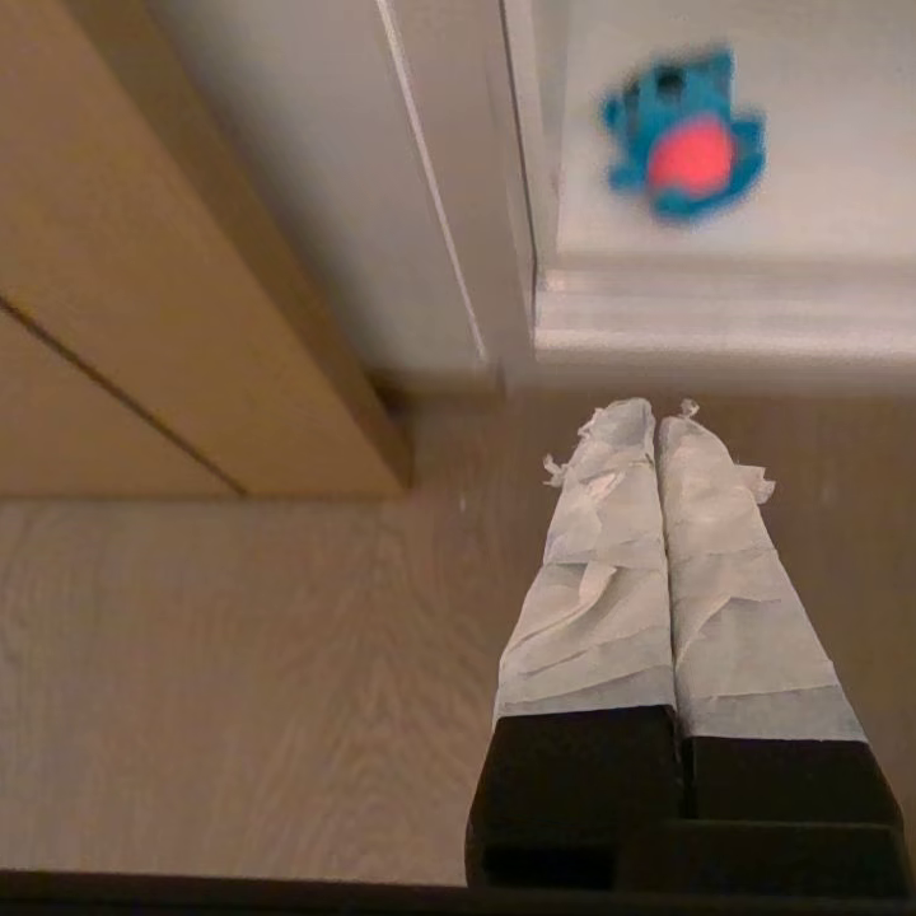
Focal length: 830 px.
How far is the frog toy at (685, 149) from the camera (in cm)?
79.8
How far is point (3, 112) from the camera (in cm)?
33.4
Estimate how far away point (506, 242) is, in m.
0.618
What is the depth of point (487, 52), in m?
0.482
